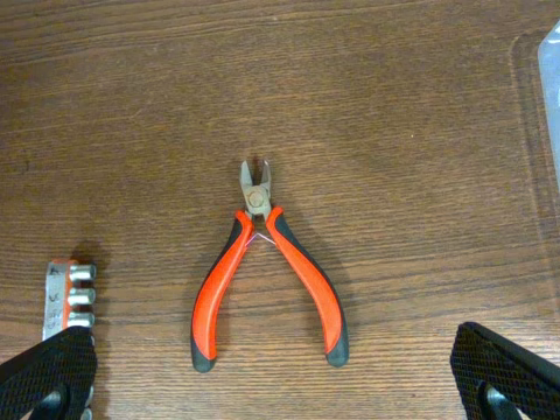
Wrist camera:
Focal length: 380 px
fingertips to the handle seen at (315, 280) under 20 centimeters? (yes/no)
Yes
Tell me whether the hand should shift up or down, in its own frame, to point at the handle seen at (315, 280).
Down
